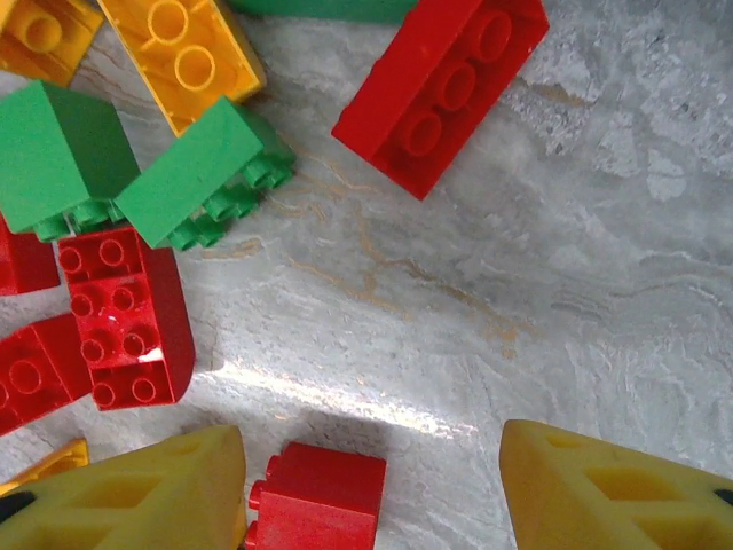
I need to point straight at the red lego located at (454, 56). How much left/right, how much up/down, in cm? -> right: 2.2 centimeters, up: 7.4 centimeters
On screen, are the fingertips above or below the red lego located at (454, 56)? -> below
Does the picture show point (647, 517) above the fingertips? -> no
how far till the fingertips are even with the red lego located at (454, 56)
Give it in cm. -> approx. 6.4 centimeters
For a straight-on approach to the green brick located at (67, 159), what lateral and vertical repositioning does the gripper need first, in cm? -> left: 9.3 centimeters, up: 4.6 centimeters
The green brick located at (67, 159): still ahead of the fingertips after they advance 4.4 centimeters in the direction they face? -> yes
